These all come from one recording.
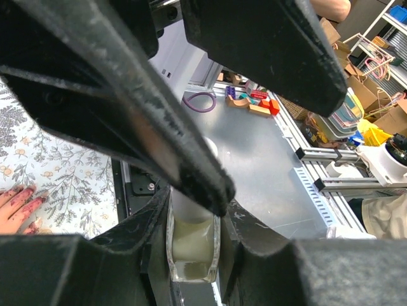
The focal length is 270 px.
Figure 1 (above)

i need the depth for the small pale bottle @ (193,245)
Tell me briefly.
Its depth is about 10.1 centimeters.
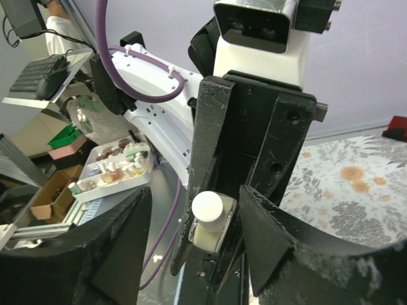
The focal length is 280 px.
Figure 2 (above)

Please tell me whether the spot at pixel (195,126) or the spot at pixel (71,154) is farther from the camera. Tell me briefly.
Probably the spot at pixel (71,154).
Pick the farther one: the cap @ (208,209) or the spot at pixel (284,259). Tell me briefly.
The cap @ (208,209), by depth.
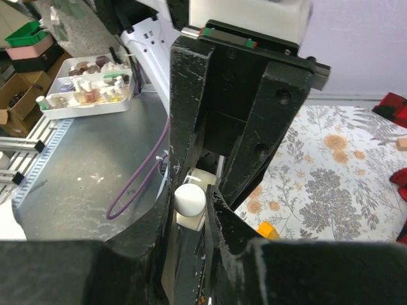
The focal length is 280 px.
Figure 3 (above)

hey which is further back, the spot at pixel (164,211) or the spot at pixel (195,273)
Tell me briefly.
My answer is the spot at pixel (195,273).
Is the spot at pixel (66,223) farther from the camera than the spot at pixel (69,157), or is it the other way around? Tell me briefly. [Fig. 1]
The farther one is the spot at pixel (69,157).
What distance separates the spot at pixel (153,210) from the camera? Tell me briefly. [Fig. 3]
The camera is 10.3 centimeters from the spot at pixel (153,210).
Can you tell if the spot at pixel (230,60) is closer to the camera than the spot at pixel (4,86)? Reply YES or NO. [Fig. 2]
YES
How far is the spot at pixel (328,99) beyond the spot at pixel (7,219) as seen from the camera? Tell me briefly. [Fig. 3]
Depth difference is 11.4 centimeters.
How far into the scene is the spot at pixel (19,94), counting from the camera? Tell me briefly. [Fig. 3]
That's 204.7 centimeters.
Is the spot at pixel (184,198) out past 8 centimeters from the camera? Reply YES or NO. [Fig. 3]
YES
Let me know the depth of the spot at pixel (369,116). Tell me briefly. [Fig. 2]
74.8 centimeters.
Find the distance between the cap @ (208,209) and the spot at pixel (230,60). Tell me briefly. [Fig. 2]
About 10.2 centimeters, straight-line.
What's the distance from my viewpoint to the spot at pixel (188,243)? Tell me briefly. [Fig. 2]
Somewhere near 16.7 centimeters.
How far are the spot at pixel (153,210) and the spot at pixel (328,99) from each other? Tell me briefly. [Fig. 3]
roughly 72.4 centimeters
